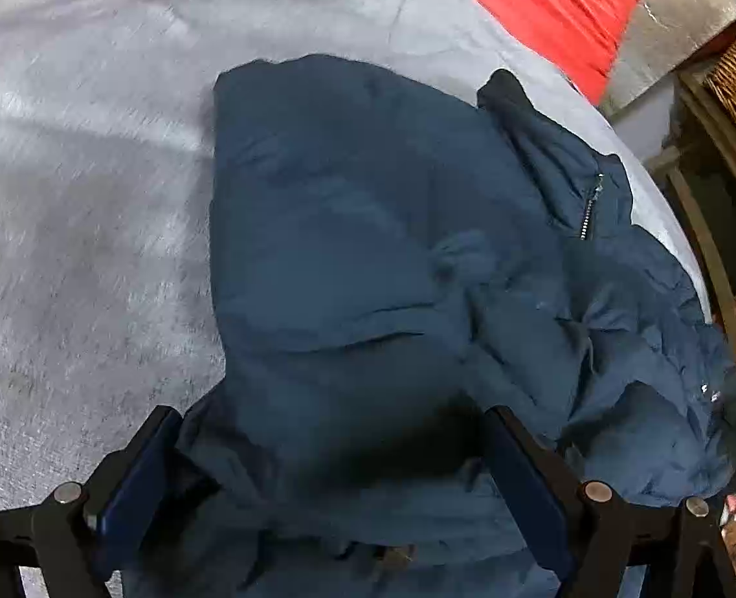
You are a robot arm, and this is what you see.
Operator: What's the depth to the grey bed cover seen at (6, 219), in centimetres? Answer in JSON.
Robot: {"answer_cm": 10.4}
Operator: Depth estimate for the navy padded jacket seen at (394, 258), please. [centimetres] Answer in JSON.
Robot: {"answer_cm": 12.7}
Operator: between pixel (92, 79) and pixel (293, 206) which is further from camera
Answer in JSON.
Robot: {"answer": "pixel (92, 79)"}
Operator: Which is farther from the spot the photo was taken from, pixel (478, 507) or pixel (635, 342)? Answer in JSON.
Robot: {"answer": "pixel (635, 342)"}
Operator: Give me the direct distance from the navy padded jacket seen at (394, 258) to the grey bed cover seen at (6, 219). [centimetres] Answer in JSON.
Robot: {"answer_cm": 15.0}
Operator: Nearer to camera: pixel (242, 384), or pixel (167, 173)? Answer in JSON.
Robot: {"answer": "pixel (242, 384)"}
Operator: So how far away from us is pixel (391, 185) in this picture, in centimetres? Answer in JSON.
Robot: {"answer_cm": 14.2}
